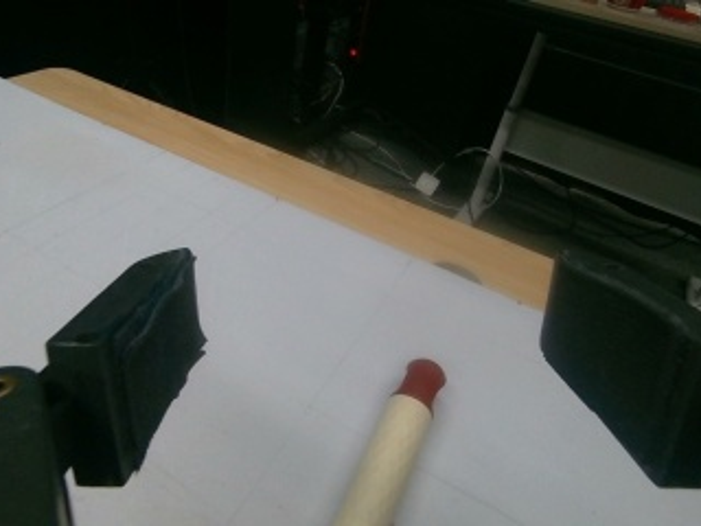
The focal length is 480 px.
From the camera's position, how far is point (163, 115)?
0.507 meters

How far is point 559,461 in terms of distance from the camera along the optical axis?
0.811 ft

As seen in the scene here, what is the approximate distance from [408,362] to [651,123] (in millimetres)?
1424

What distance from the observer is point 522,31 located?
1.418 m

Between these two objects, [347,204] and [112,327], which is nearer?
[112,327]

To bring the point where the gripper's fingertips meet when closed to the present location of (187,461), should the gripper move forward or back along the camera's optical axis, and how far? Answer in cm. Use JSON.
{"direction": "forward", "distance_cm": 10.2}

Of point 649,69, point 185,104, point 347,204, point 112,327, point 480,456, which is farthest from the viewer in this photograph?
point 185,104

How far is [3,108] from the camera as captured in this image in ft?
1.417

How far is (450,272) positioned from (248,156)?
0.238 meters

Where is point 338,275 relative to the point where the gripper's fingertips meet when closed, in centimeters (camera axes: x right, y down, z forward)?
(-1.3, 0.2, 21.6)

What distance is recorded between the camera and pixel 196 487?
20.7 centimetres

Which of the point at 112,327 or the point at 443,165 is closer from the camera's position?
the point at 112,327

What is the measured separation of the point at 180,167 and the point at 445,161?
58.29 inches

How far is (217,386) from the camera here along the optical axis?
0.247 m

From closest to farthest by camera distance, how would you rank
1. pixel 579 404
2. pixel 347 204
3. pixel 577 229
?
pixel 579 404 → pixel 347 204 → pixel 577 229

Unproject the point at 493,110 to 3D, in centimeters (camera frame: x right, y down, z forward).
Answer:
(47.1, -50.2, 158.5)

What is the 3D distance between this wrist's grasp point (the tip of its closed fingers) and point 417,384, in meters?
0.141

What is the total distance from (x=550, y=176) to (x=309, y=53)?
1035 millimetres

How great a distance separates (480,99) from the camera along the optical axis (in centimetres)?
159.2

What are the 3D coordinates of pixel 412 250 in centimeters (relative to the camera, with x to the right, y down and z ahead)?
(5.0, -1.0, 39.1)

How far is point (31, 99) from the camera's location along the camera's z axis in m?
0.452

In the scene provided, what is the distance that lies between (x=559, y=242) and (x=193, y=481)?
1651 mm

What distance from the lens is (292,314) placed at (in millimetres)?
294

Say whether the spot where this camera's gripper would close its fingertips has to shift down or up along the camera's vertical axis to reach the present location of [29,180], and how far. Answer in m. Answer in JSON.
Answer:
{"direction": "up", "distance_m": 0.070}

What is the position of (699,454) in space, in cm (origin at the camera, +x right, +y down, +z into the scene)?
(5.1, 2.8, 7.1)

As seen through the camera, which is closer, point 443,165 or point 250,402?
point 250,402

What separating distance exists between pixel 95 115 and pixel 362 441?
443 mm
